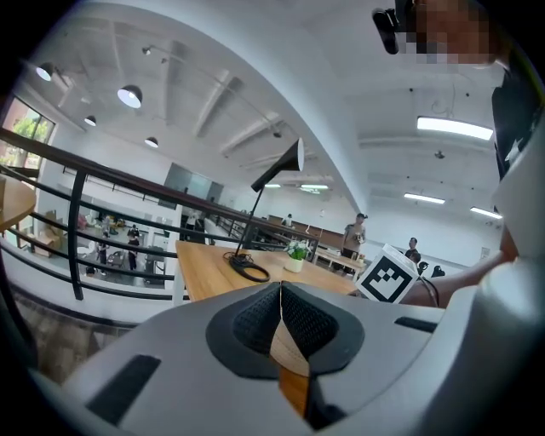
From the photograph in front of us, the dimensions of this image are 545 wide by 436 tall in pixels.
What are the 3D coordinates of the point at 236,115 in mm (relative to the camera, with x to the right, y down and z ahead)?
(-1223, -3134, 3165)

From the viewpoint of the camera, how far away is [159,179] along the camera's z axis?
399.8 cm

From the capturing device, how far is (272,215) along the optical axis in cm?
666.9

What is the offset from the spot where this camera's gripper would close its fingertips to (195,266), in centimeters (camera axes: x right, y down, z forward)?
(-31.8, 12.5, 31.7)

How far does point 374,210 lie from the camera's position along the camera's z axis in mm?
4260

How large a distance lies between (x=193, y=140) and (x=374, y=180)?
715.8 cm

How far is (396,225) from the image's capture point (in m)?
3.701

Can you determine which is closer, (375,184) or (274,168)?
(274,168)

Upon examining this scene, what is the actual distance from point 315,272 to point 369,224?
4664 mm

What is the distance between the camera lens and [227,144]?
475.6 centimetres

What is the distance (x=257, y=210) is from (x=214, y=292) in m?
6.882

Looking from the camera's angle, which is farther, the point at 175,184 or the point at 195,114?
the point at 175,184

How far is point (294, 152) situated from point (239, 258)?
56.5 centimetres

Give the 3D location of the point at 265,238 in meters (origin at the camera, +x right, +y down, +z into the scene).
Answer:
(-0.318, 0.530, 3.457)

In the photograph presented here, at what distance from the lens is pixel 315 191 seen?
5.317 metres

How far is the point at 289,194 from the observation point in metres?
6.477

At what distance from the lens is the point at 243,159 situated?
5.554 metres

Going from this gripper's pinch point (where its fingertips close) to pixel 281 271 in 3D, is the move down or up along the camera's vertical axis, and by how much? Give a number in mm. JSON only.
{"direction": "down", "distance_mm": 247}

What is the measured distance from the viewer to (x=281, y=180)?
580.3 centimetres

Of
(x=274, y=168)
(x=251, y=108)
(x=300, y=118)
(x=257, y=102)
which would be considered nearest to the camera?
(x=274, y=168)

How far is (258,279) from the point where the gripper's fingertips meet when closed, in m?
0.443

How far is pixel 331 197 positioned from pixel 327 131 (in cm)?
416.0

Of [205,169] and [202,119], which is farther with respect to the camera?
[205,169]

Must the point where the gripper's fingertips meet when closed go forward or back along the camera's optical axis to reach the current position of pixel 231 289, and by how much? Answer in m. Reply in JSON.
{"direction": "forward", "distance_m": 0.269}

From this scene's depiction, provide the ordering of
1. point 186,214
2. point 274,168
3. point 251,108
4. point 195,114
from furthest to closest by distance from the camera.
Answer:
point 186,214 → point 195,114 → point 251,108 → point 274,168

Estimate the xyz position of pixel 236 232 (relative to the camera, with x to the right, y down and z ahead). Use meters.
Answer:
(-1.298, 0.406, 3.994)

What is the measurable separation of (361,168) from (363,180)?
1.387 feet
